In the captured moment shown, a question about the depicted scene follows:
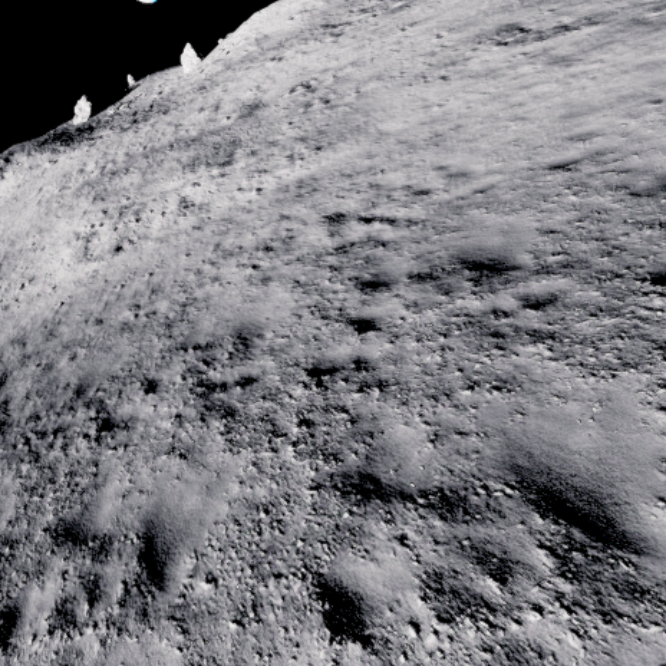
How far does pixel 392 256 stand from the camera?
334 inches

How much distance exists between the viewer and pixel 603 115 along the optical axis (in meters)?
9.46

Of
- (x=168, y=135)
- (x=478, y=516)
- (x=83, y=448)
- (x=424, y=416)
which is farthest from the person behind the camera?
(x=168, y=135)

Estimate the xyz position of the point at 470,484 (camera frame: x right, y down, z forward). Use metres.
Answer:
(1.18, 1.34, 4.10)

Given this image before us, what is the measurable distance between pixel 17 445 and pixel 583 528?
9.34 metres

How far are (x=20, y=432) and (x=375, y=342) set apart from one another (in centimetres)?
754

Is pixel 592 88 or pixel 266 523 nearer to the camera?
pixel 266 523

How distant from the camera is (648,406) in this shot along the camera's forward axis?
410 centimetres

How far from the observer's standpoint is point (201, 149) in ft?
78.7

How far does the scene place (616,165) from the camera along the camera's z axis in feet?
25.6

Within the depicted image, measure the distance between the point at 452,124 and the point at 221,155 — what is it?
40.5 ft

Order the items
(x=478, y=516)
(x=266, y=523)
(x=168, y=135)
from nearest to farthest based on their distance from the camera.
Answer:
(x=478, y=516)
(x=266, y=523)
(x=168, y=135)

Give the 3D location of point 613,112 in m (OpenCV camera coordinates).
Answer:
(5.20, -4.10, 9.37)

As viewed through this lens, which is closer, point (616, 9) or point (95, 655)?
point (95, 655)

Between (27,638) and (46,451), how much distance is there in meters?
3.86

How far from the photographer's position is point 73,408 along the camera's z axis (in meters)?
8.70

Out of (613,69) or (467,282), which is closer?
(467,282)

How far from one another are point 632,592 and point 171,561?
4.03 m

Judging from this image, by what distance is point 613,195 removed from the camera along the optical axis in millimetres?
7107

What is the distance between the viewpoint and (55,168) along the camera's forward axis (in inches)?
1647

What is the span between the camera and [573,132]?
944 cm

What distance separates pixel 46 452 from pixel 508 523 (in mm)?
7622

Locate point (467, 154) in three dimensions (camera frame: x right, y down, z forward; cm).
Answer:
(293, -396, 1081)
